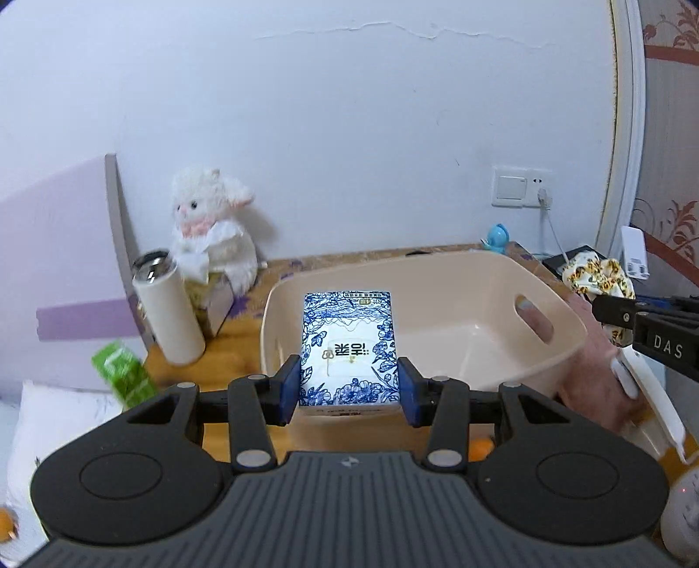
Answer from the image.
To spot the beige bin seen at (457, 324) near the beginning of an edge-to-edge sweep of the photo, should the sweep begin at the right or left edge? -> right
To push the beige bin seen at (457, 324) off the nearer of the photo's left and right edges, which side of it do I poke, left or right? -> left
